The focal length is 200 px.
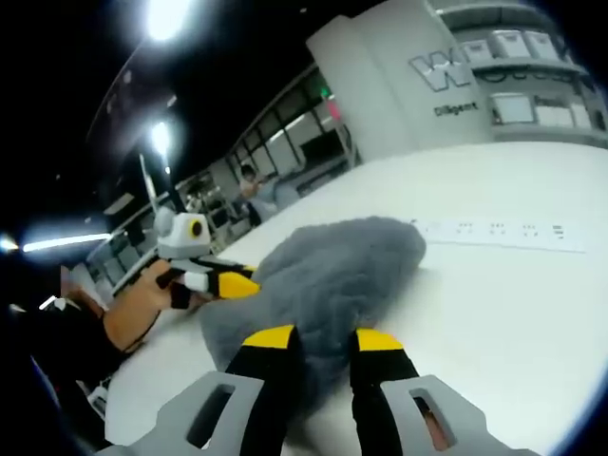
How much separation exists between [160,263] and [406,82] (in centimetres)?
260.6

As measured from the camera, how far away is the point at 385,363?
0.071 m

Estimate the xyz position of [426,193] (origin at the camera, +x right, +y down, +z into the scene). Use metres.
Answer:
(0.197, -0.079, 0.322)

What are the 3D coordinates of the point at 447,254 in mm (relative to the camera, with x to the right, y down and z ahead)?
(131, 17, 172)

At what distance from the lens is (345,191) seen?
574 mm

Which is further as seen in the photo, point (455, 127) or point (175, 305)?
point (455, 127)

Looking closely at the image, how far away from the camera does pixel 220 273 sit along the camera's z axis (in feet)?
0.709

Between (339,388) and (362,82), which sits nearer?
(339,388)

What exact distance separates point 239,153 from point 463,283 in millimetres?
6168

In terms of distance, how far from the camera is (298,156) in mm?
4127

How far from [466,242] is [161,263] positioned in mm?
401

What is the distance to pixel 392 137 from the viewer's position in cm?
205.6

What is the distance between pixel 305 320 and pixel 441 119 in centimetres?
247.1

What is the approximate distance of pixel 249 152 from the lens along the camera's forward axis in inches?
198.18

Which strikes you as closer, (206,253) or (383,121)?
(206,253)

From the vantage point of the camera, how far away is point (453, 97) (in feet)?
4.533

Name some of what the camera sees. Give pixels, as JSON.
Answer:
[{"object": "seated person", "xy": [255, 195]}]

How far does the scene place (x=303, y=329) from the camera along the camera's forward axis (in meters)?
0.110
